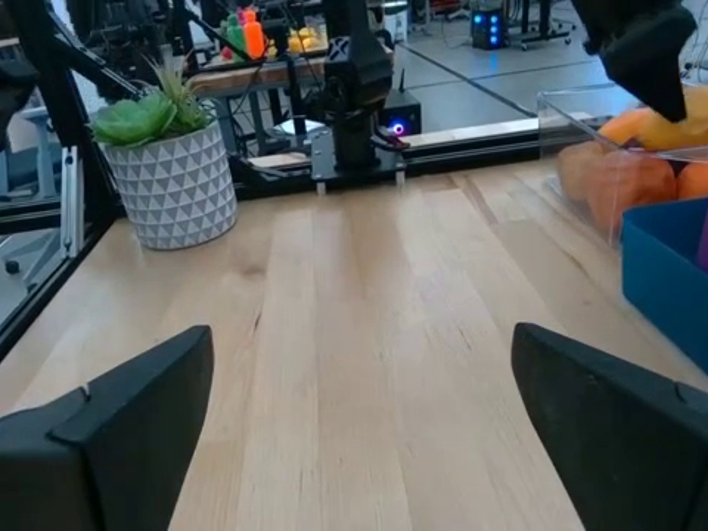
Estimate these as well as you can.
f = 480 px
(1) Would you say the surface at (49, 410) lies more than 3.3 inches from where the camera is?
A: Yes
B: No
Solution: B
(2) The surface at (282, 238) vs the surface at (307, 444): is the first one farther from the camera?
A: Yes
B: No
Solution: A
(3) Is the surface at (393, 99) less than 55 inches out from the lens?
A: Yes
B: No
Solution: B
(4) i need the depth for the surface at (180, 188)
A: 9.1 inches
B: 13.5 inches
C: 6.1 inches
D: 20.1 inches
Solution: D
